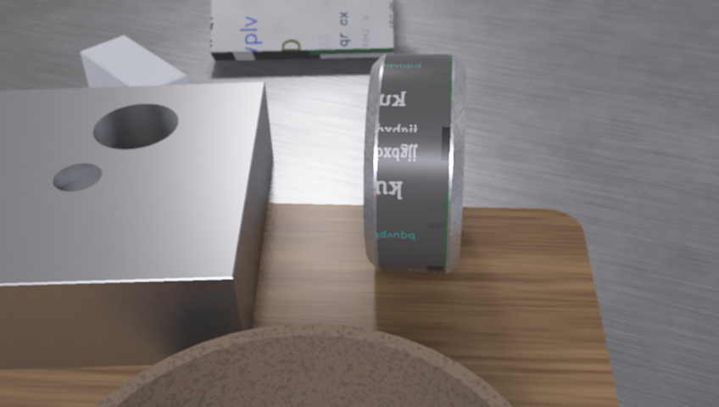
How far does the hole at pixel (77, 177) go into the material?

Around 0.007 m.

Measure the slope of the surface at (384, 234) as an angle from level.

Around 87 degrees.

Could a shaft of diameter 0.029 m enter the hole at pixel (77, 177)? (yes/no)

No.

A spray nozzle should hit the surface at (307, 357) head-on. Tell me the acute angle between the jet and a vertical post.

Around 88 degrees.

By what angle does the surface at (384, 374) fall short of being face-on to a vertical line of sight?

Around 87 degrees.

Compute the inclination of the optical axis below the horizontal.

Around 38 degrees.

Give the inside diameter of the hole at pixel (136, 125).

Around 0.036 m.

